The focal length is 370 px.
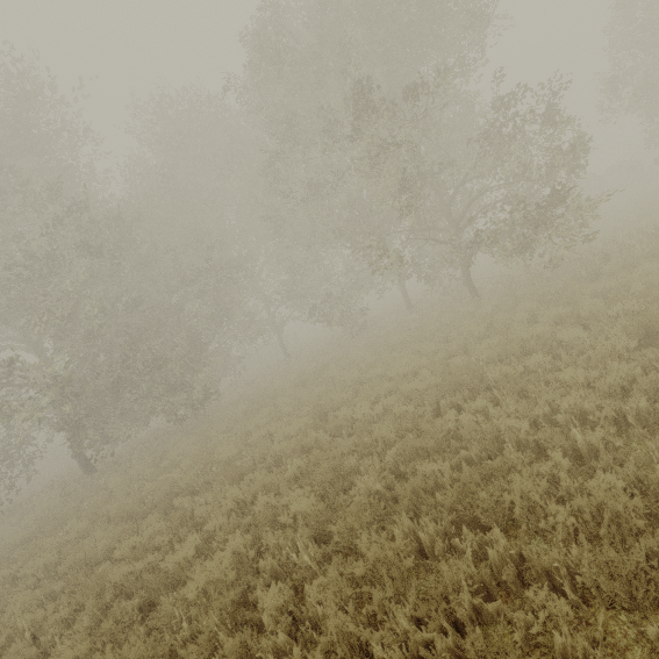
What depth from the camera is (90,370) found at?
57.8 ft

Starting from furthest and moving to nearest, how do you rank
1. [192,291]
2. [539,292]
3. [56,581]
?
[192,291] → [539,292] → [56,581]

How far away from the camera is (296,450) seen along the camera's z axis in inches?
348

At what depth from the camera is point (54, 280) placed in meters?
13.0

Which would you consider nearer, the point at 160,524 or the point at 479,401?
the point at 479,401

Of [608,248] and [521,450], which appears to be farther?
[608,248]

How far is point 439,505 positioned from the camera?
483 cm

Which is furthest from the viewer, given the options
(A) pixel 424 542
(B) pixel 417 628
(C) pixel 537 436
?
(C) pixel 537 436

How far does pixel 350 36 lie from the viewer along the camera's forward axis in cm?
1162

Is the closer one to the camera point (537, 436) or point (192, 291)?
point (537, 436)

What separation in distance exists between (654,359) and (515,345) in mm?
2656

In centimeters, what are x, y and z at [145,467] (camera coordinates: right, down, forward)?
(-684, 517, 1411)

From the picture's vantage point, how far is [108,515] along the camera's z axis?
11.1 meters

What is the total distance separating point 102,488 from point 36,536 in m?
2.41

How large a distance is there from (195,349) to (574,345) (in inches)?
649

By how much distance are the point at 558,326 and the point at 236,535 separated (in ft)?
27.4

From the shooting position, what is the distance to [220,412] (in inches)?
702

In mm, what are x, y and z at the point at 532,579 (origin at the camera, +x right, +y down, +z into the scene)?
(1924, 2360, 3505)

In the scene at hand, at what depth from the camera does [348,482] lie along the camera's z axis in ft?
21.9

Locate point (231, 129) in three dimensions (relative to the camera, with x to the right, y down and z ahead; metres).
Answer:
(-5.72, -11.75, 21.82)

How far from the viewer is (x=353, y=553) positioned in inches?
188

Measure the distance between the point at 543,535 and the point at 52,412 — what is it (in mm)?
20442
